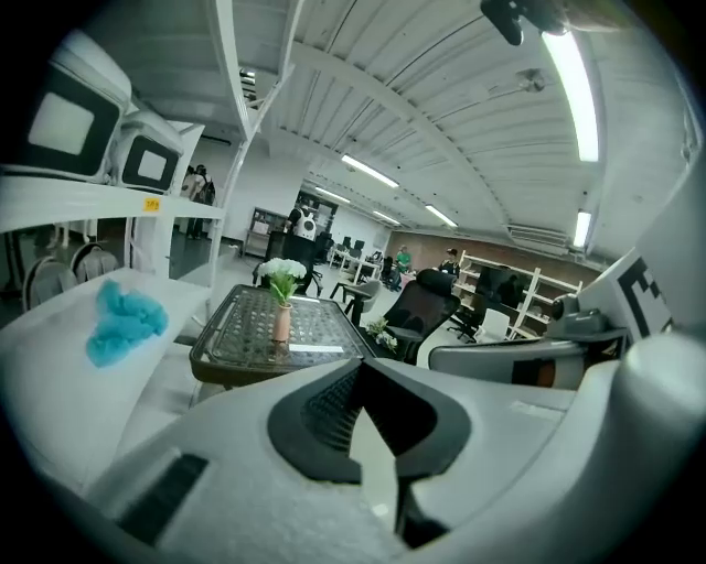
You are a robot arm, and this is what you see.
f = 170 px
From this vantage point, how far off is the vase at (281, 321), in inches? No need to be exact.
~21 inches.
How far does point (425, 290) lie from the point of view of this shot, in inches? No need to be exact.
~49 inches.
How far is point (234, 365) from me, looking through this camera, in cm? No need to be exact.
~36 centimeters.
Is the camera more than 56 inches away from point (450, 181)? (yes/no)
Yes.
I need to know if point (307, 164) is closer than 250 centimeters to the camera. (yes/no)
No.
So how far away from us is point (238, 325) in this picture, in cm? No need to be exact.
~53 centimeters.
